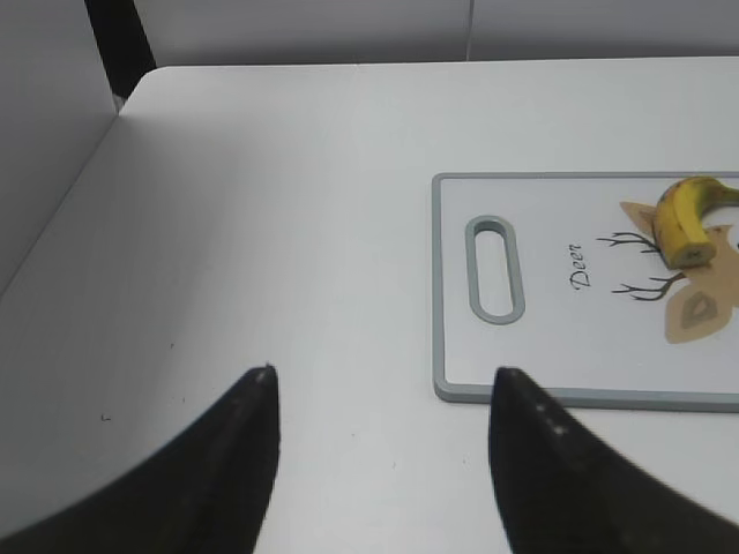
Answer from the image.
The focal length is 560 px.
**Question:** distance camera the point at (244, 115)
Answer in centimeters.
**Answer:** approx. 62.0 centimeters

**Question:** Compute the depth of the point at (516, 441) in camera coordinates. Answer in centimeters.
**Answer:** approx. 10.0 centimeters

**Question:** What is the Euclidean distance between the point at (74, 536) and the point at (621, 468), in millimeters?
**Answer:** approx. 70 millimeters

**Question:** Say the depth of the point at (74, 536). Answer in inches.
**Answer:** approx. 2.4 inches

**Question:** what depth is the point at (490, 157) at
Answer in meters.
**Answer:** approx. 0.545 meters

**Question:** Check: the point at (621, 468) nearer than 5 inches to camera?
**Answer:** yes

